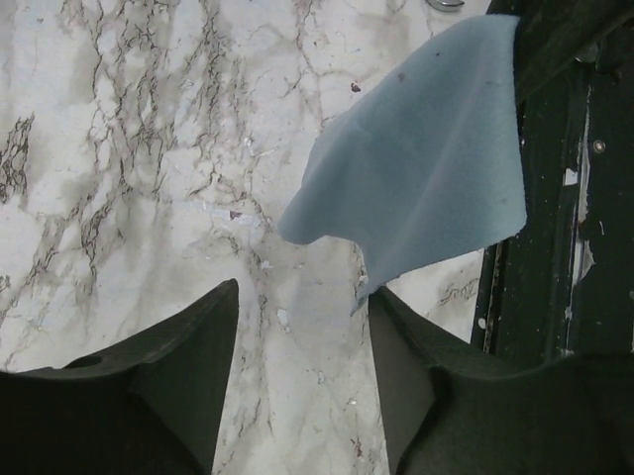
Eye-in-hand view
1. how much further is the point at x=60, y=318 than the point at x=409, y=101 from the cam
Answer in m. Answer in a sentence.
The additional distance from the camera to the point at x=60, y=318, beyond the point at x=409, y=101, is 0.18m.
2. camera to the point at x=336, y=77 distance pls
Answer in m. Answer in a sentence.
Looking through the camera, the point at x=336, y=77 is about 0.34m away.
3. So how far away from us is the point at x=178, y=173 in this picture (m)? Answer in a sentence.
From the viewpoint of this photo, the point at x=178, y=173 is 0.30m away.
4. Does the point at x=200, y=417 lie farther from the camera than the point at x=99, y=104? (Y/N)
N
5. What's the distance from my viewpoint to the point at x=260, y=302 (m)? Answer in a sentence.
The camera is separated from the point at x=260, y=302 by 0.30m.
